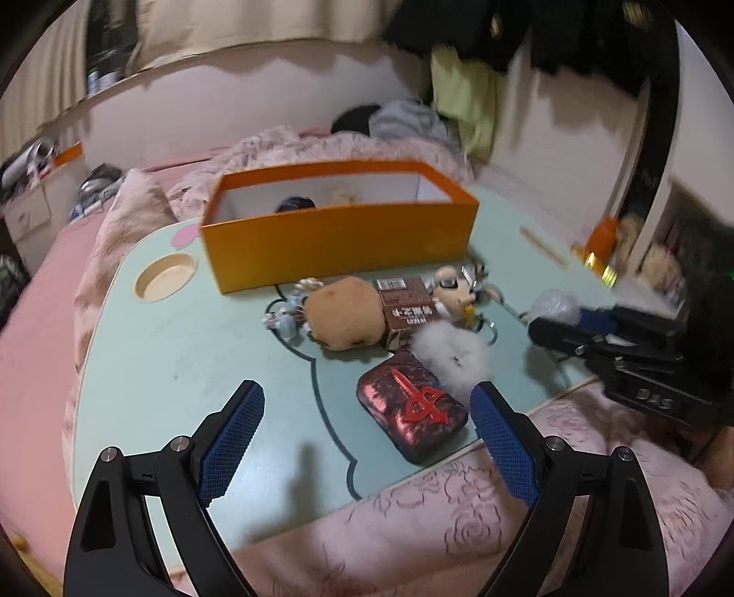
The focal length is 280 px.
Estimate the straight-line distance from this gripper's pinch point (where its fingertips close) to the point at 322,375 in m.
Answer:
0.054

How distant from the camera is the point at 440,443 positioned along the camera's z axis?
0.407ft

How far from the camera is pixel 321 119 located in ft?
3.861

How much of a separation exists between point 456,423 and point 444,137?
3.979 ft

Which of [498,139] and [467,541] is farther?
[498,139]

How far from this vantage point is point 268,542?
9.9 centimetres

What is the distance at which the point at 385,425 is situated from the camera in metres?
0.136

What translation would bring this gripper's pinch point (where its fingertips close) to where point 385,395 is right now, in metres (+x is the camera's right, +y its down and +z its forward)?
(0.011, 0.011, 0.011)

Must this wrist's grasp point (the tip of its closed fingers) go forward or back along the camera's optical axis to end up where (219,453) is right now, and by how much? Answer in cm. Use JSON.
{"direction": "back", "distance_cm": 6.0}

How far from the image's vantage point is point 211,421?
81 mm

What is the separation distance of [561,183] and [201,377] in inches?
38.89

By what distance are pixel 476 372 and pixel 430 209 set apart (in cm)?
13.5

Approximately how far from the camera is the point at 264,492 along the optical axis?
121 millimetres

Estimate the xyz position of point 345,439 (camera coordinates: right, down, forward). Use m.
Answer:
(-0.011, 0.074, 0.148)

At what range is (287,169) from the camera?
27.3 centimetres

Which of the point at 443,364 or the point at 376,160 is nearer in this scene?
the point at 443,364

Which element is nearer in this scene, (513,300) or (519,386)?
(519,386)

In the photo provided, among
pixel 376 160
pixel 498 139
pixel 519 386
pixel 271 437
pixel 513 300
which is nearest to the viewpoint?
pixel 271 437

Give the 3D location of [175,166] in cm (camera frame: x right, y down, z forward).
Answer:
(-93.5, -69.3, 102.9)

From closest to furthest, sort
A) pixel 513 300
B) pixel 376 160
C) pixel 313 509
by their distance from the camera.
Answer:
pixel 313 509 → pixel 513 300 → pixel 376 160

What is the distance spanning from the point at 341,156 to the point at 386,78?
2.206ft

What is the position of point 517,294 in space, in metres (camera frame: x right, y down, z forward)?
(0.148, -0.013, 0.247)

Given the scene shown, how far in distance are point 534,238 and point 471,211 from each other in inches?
6.91

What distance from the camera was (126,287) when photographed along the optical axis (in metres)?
0.221

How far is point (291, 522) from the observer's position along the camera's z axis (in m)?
0.110

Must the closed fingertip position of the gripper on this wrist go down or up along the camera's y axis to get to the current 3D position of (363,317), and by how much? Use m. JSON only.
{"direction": "up", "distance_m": 0.029}

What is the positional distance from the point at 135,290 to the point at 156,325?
0.073m
